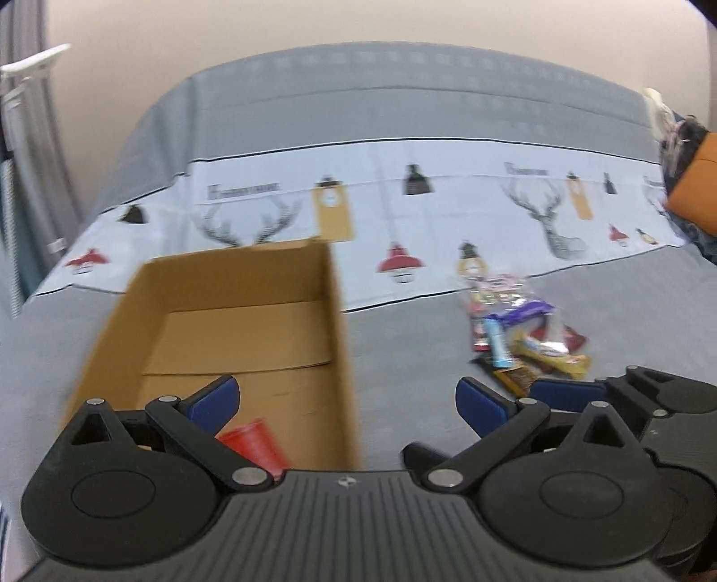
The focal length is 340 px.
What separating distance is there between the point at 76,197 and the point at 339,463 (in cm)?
109.6

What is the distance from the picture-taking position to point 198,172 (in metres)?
0.549

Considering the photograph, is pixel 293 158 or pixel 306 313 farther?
pixel 293 158

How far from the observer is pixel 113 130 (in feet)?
2.269

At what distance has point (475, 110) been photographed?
0.638 m

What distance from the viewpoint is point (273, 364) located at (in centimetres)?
41.5

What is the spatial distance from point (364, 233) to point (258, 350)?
11.07 inches

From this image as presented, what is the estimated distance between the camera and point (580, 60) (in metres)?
0.684

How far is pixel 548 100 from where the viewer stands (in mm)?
658

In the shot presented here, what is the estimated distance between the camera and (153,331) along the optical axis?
1.423 ft

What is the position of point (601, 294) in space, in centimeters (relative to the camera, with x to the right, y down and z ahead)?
(48.0, -1.0, 52.3)

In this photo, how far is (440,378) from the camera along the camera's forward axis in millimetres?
418

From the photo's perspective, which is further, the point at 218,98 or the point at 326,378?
the point at 218,98

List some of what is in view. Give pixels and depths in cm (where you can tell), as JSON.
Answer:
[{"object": "open cardboard box", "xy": [334, 340]}, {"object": "red snack packet", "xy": [251, 443], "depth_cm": 31.0}]

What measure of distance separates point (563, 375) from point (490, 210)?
0.373 m

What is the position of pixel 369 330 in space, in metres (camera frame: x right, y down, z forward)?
(0.023, 0.046, 0.500)

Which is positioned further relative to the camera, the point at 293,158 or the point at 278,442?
the point at 293,158

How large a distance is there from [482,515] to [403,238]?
567 millimetres
